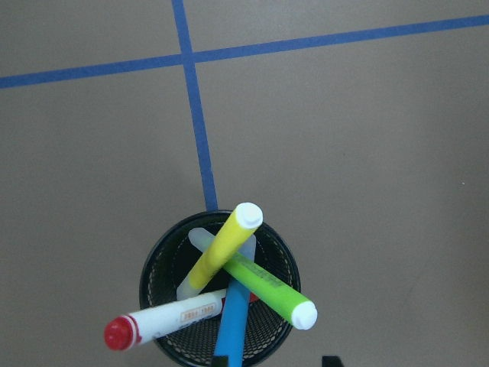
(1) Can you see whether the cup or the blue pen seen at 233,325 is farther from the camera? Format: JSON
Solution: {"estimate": "cup"}
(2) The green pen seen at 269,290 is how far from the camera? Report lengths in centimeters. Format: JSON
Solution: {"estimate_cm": 19.5}
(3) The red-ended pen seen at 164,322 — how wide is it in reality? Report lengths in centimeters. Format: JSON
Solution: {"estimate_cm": 1.6}
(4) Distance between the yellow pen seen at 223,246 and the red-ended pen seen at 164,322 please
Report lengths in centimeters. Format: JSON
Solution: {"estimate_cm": 5.2}
